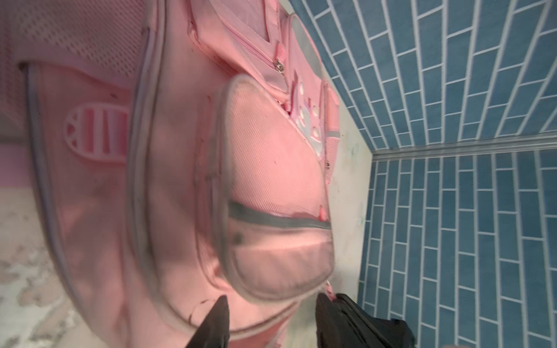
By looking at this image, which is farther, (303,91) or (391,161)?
(391,161)

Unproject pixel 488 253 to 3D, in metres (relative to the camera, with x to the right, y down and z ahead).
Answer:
(0.633, 0.171, 0.563)

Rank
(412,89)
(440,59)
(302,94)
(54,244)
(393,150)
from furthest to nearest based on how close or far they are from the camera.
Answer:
(393,150) > (412,89) > (440,59) > (302,94) > (54,244)

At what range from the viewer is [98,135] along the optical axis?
0.121 metres

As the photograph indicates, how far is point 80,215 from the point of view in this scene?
114 millimetres

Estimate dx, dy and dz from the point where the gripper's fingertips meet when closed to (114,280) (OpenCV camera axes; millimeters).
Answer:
(-86, -4, 14)

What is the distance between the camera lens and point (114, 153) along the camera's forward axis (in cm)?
12.5

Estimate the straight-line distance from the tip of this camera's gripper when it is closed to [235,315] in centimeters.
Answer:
5.8

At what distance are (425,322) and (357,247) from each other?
0.277 metres

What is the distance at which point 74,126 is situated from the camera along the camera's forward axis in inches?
4.56

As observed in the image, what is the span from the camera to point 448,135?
644 millimetres

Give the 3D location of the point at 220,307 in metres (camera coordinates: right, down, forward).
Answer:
(-0.022, 0.047, 0.084)

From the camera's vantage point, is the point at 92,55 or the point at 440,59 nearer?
the point at 92,55

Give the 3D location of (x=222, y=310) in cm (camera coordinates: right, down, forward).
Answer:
(-2.0, 4.8, 8.3)

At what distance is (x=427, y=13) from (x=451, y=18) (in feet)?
0.146

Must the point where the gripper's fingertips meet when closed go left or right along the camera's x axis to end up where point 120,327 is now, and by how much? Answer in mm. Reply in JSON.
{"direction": "left", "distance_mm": 84}

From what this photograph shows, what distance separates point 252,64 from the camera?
16.8cm

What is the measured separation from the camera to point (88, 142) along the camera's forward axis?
0.119m

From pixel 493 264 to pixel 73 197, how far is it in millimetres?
889

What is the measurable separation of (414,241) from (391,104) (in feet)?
1.448

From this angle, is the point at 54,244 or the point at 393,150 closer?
the point at 54,244

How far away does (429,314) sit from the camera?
601 millimetres

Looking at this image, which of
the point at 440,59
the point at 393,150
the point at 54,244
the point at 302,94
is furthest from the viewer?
the point at 393,150

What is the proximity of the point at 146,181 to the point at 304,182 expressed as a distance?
0.147 metres

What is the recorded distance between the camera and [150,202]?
101 mm

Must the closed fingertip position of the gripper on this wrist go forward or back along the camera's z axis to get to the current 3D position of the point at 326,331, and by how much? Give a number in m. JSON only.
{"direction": "back", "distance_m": 0.020}

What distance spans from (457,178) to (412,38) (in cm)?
50.0
